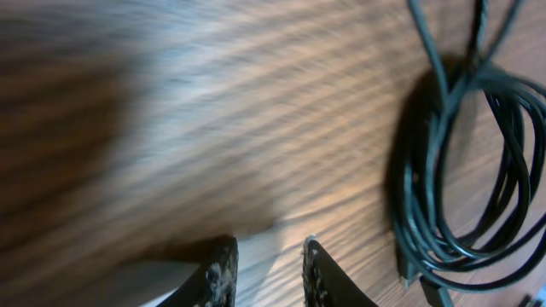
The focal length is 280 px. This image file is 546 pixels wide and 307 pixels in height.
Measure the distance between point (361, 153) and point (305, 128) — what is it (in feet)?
0.118

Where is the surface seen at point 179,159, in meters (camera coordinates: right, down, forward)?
(-0.027, 0.002, 0.079)

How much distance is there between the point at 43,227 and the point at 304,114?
0.266ft

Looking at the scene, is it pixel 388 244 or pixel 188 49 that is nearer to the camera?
pixel 188 49

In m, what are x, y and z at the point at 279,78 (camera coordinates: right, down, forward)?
(0.002, -0.025, 0.091)

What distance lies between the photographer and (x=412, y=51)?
126 millimetres

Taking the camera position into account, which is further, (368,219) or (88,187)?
(368,219)

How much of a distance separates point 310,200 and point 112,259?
7.1 cm

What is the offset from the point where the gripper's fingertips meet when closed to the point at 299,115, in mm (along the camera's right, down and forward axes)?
(10, -47, 4)

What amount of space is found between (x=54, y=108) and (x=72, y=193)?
2.0cm

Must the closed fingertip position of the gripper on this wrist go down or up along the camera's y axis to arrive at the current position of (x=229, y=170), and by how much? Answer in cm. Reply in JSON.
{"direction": "up", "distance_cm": 2.8}

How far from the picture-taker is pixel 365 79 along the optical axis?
0.113 meters

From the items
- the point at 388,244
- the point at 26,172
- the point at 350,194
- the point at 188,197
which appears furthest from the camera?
the point at 388,244

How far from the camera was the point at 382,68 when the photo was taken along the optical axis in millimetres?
117

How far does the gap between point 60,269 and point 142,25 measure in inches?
2.52

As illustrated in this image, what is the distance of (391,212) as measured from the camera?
5.88 inches

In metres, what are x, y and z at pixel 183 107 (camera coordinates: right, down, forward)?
(-0.025, -0.013, 0.076)

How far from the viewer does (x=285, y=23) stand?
3.42 inches

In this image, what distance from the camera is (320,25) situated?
0.094 meters

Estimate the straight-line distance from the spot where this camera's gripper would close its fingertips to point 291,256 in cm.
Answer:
2.3

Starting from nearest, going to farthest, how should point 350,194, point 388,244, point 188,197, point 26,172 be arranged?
1. point 26,172
2. point 188,197
3. point 350,194
4. point 388,244

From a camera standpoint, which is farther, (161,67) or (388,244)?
(388,244)

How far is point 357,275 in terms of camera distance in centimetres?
14.8

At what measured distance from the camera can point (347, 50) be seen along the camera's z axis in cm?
10.4

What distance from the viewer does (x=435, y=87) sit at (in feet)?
0.449

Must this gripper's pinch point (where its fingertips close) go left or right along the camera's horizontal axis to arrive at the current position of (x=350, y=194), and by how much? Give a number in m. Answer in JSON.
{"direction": "right", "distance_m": 0.036}

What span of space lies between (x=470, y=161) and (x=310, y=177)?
5.88 inches
